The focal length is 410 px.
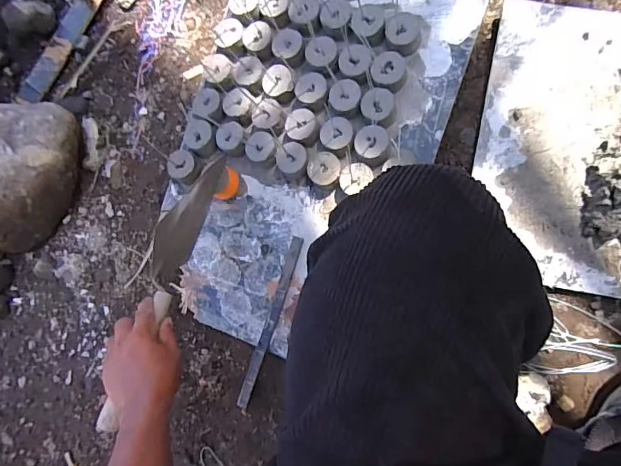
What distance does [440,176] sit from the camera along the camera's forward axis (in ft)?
0.868

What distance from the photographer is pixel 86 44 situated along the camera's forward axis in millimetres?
964

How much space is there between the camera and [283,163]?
2.272ft

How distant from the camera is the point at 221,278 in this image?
0.729 m

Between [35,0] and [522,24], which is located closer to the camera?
[522,24]

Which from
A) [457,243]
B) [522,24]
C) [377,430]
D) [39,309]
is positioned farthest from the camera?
[39,309]

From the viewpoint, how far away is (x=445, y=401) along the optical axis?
0.252 meters

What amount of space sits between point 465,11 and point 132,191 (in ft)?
2.224

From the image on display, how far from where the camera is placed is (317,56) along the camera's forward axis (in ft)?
2.294

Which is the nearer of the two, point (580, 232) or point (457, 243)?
point (457, 243)

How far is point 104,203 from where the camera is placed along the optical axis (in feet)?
2.877

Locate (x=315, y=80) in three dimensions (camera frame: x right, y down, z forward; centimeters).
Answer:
(1.0, -24.4, 69.1)

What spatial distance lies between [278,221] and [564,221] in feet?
1.495

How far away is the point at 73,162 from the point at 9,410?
1.684ft

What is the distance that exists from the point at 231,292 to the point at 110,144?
16.69 inches

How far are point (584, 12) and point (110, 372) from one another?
0.847 m

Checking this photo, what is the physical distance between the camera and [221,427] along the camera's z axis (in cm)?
67.8

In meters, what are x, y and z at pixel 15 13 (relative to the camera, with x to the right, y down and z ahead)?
(-0.618, -0.458, 0.960)

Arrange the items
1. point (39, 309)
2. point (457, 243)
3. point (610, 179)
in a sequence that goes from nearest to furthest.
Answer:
point (457, 243) < point (610, 179) < point (39, 309)

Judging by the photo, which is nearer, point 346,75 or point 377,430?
point 377,430

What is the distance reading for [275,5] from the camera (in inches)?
28.76

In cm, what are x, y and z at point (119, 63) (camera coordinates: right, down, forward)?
(-39.8, -35.2, 93.1)

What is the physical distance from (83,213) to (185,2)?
1.532 ft
